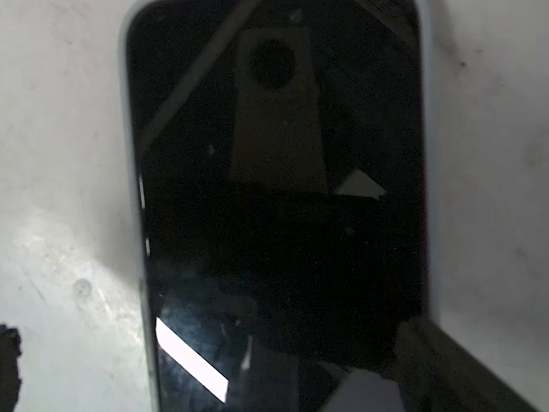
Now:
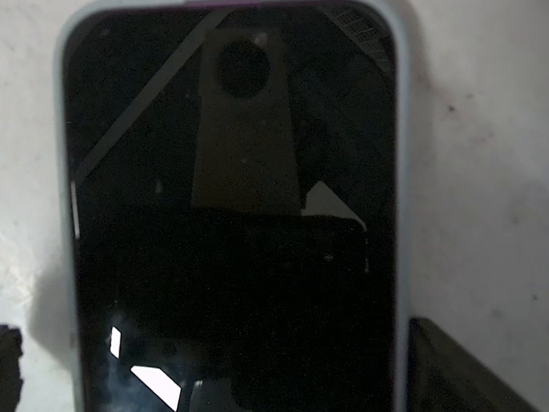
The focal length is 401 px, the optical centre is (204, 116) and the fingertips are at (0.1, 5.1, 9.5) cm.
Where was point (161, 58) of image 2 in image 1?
[207, 37]
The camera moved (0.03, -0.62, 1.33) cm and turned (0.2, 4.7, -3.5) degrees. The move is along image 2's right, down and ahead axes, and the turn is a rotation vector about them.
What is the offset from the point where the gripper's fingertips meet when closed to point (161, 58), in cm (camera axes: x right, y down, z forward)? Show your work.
In image 1: (207, 37)
Lens distortion: small, but non-square pixels can throw off triangulation
Estimated depth ≈ 8.3 cm
Right of the camera = (x − centre x) × depth ÷ focal length = (161 − 204) × 8.3 ÷ 401 = -0.9 cm
Down from the camera = (y − centre y) × depth ÷ focal length = (58 − 116) × 8.3 ÷ 401 = -1.2 cm
From the fingertips = (right, down, depth) − fingertips = (-0.9, -1.2, 8.3) − (0.1, 5.1, 9.5) = (-1.0, -6.3, -1.2) cm
Would the fingertips close on that exact spot? no
